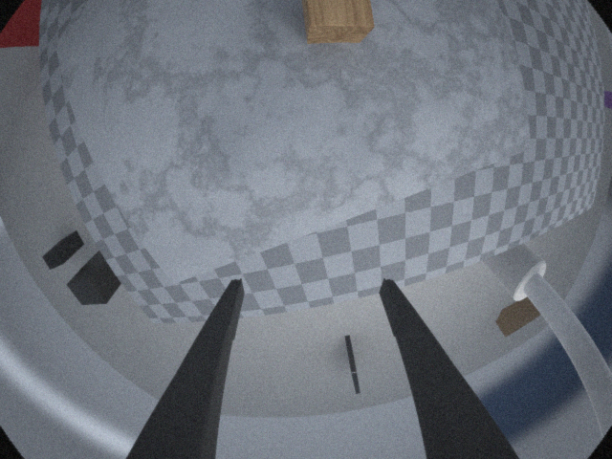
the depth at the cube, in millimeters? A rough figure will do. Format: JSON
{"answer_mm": 92}
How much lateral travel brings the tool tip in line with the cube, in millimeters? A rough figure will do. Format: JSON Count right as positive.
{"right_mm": 16}
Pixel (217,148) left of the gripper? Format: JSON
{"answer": true}
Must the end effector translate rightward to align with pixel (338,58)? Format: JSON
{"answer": true}
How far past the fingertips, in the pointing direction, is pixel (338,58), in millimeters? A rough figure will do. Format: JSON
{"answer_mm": 94}
